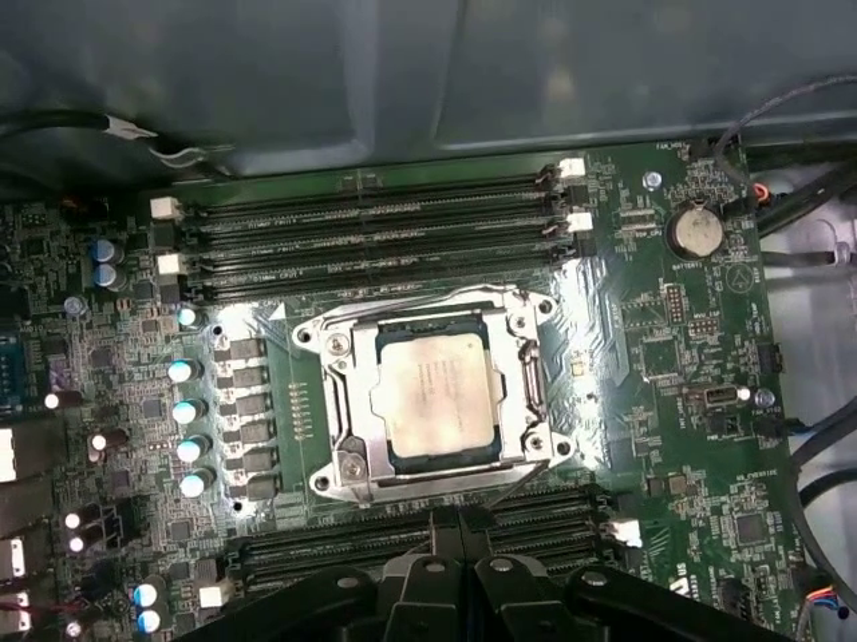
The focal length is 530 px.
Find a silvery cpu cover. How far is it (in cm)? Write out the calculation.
Position in the image: (351, 388)
Edge pixels: (325, 406), (542, 380)
Apparent size = √((542 - 325)² + (406 - 380)²) = 219 px
Actual size ≈ 8.2 cm
Distance from the camera = focal length · actual size / apparent size = 530 · 8.2 / 219 = 19.8 cm
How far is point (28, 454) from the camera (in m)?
0.171
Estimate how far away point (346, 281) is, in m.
0.203
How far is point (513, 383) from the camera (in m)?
0.201
